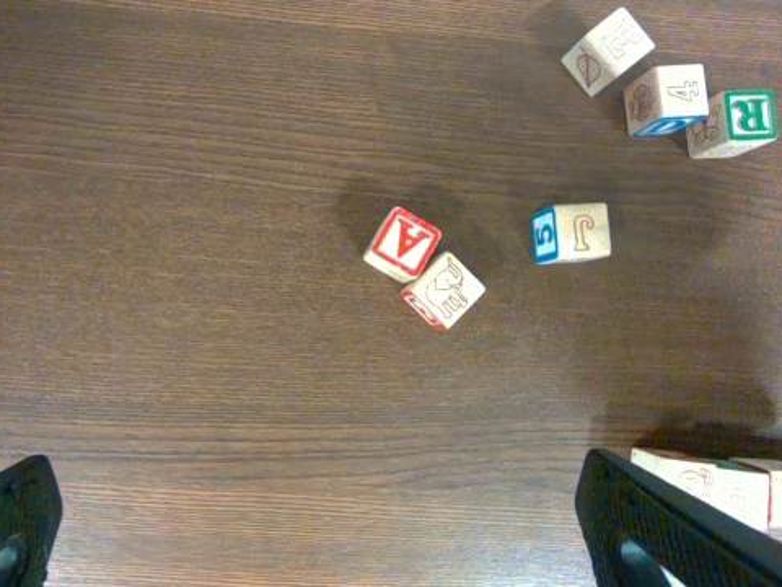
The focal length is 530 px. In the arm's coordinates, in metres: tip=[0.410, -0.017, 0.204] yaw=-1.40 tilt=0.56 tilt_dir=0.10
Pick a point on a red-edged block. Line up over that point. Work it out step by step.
Red-edged block: pixel (403, 247)
Where the gripper would land: (303, 390)
Offset right in the image ≈ 0.052 m
Offset up in the image ≈ 0.078 m
Image right, in the arm's axes = (cos(yaw), sin(yaw)) = (cos(-1.40), sin(-1.40)) = (0.170, -0.985)
Image up, in the arm's axes = (-sin(yaw), cos(yaw)) = (0.985, 0.170)
Move = offset right × image right + offset up × image up = 0.052 × (0.170, -0.985) + 0.078 × (0.985, 0.170) = (0.086, -0.038) m
Goal = tip + move = (0.410, -0.017) + (0.086, -0.038) = (0.496, -0.055) m
Distance to move = √(0.086² + (-0.038)²) = 0.094 m
Lined up before the move (within 0.02 m)? 0.094 ≥ 0.02, so no
